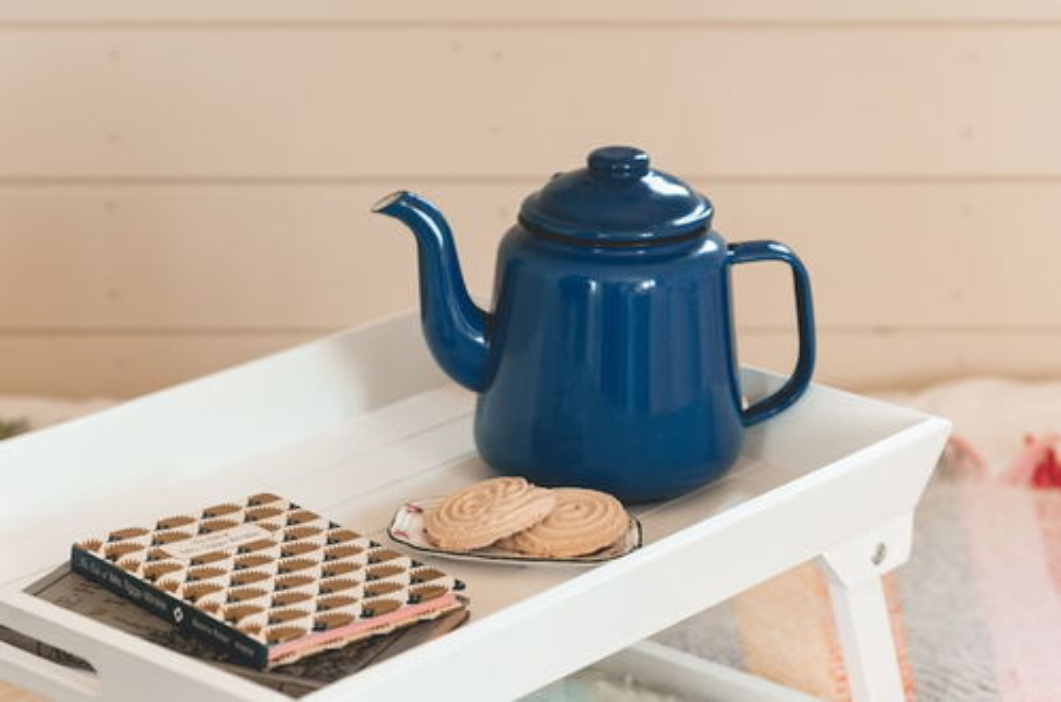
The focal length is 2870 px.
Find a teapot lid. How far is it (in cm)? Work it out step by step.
Pixel: (617, 201)
Edge pixels: (524, 201), (709, 203)
Span in pixels = √((709 - 524)² + (203 - 201)²) = 185 px
Real span ≈ 9.8 cm
Depth = focal length × real span / span in pixels = 2870 × 9.8 / 185 = 152.0 cm
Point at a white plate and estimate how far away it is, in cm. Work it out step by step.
Pixel: (492, 554)
Edge pixels: (388, 530), (638, 547)
Span in pixels = √((638 - 388)² + (547 - 530)²) = 251 px
Real span ≈ 13.0 cm
Depth = focal length × real span / span in pixels = 2870 × 13.0 / 251 = 148.6 cm
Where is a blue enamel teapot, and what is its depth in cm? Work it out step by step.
Pixel: (602, 330)
Edge pixels: (377, 203), (760, 420)
Span in pixels = √((760 - 377)² + (420 - 203)²) = 440 px
Real span ≈ 23.4 cm
Depth = focal length × real span / span in pixels = 2870 × 23.4 / 440 = 152.6 cm
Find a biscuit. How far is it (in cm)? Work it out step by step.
Pixel: (487, 513)
Edge pixels: (426, 532), (551, 494)
Span in pixels = √((551 - 426)² + (532 - 494)²) = 131 px
Real span ≈ 6.7 cm
Depth = focal length × real span / span in pixels = 2870 × 6.7 / 131 = 146.8 cm
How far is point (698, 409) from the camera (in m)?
1.54
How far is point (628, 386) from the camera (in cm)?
152.0
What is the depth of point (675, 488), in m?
1.55
